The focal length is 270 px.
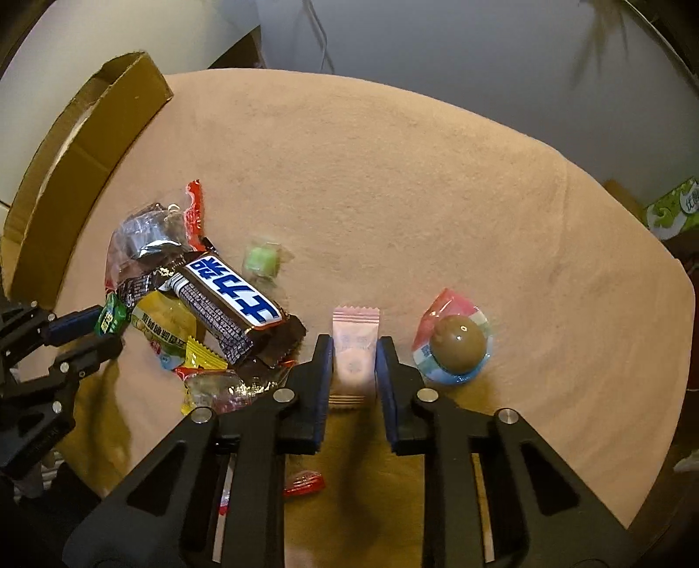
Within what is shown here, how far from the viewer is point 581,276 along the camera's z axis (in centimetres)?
12.3

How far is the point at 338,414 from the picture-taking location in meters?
0.114

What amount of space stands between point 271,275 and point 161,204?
0.102 meters

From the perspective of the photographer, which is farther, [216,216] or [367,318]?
[216,216]

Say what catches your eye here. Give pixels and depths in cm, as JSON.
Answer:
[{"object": "brown ball candy", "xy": [458, 345], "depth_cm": 10.9}, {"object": "pink candy", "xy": [354, 354], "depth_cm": 11.3}, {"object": "dark chocolate bar", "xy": [231, 302], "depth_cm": 10.5}]

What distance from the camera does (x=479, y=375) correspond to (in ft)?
0.380

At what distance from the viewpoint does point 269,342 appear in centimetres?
10.6

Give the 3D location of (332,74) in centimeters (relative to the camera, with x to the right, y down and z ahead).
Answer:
(-4.7, -51.1, 53.4)

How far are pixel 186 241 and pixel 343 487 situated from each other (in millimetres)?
152

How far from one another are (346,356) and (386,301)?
1.27 inches

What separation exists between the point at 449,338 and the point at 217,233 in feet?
0.431

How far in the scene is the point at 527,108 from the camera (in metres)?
0.406

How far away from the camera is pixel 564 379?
0.111 metres

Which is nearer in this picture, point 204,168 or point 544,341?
point 544,341

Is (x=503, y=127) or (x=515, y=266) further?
(x=503, y=127)

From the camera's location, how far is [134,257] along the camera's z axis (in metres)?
0.115

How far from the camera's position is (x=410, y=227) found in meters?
0.133

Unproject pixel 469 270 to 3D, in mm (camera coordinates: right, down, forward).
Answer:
(60, -3, 127)
